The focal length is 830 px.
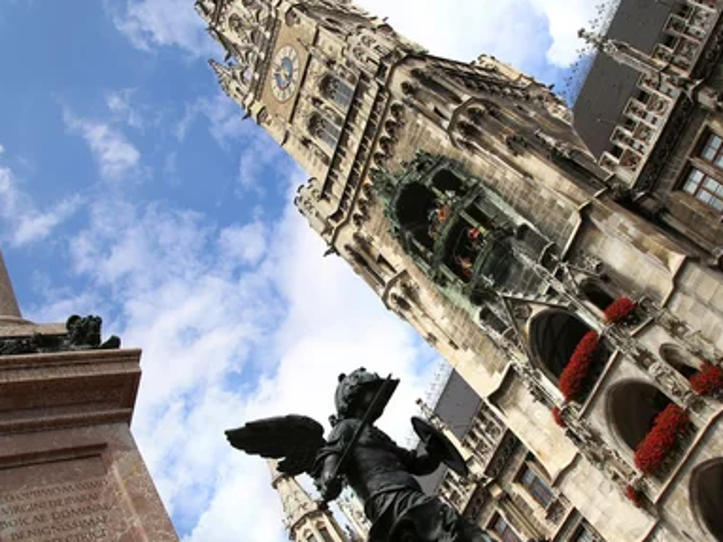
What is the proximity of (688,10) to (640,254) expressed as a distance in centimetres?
907

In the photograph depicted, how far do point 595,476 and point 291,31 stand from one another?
30256mm

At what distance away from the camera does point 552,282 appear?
28912 mm

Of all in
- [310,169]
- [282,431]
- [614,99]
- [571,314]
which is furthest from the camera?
[310,169]

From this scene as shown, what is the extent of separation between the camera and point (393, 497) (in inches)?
329

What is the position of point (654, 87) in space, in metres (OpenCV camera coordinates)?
(10.29, -6.43, 28.88)

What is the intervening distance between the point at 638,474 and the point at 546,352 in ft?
21.3

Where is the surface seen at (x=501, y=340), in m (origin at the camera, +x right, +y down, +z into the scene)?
(5.29, 2.64, 31.07)

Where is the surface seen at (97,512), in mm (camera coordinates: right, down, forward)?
(-2667, 2446, 8430)

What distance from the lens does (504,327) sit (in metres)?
31.6

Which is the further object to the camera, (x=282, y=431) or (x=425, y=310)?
(x=425, y=310)

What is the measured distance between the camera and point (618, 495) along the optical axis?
26.6m

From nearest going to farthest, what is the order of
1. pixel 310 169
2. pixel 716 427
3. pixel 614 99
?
pixel 716 427 < pixel 614 99 < pixel 310 169

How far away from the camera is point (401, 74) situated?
38.1 meters

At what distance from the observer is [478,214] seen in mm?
33594

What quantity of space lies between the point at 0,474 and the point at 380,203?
32.2 metres

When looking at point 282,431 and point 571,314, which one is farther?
point 571,314

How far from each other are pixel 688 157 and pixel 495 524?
18965 millimetres

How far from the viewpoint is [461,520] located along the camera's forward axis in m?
8.13

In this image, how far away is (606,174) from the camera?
3184 cm

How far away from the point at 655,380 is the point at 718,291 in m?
3.29

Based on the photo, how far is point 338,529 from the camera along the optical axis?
6318 cm

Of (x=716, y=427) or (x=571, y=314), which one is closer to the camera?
(x=716, y=427)
